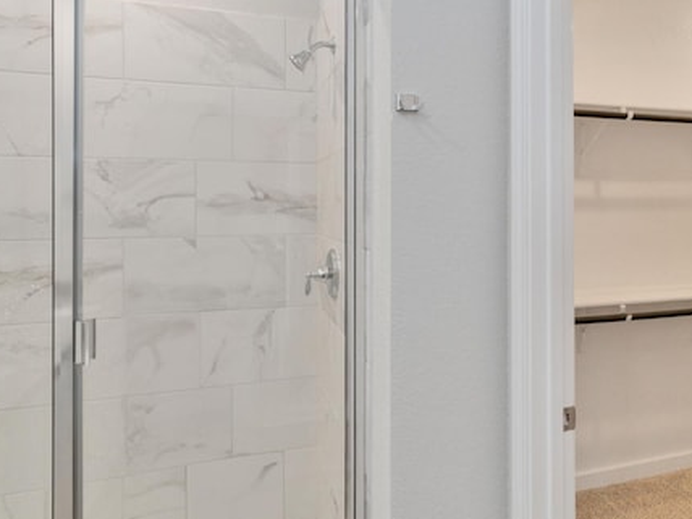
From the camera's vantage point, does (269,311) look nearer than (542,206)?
No

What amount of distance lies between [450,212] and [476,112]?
23 centimetres

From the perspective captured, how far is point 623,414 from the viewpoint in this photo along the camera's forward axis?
8.03 ft

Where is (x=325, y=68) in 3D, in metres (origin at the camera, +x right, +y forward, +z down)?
(-0.05, 1.44, -0.50)

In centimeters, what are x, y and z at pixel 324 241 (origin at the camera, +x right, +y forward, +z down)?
(-5, 147, -5)

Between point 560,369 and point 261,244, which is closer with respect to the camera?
point 560,369

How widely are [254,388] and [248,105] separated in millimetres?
764

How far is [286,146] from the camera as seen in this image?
1491 millimetres

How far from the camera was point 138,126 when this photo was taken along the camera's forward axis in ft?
4.68

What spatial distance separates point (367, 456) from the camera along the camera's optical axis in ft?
4.57

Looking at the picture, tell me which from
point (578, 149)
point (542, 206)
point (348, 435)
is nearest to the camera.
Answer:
point (542, 206)

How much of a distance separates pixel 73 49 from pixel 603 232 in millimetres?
2104

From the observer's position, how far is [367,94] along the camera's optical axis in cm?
133

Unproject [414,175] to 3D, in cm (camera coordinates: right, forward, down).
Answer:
(15, 116, -18)

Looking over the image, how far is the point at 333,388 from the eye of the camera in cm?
148

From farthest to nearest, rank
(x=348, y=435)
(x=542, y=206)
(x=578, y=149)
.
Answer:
(x=578, y=149) > (x=348, y=435) > (x=542, y=206)

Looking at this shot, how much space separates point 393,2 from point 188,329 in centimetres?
96

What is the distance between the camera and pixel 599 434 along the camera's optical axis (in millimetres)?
2416

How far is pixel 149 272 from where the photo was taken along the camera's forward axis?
147 cm

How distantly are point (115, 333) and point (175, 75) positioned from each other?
674 mm

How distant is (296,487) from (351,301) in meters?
0.58

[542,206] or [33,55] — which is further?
[33,55]

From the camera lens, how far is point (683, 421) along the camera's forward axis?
254 centimetres
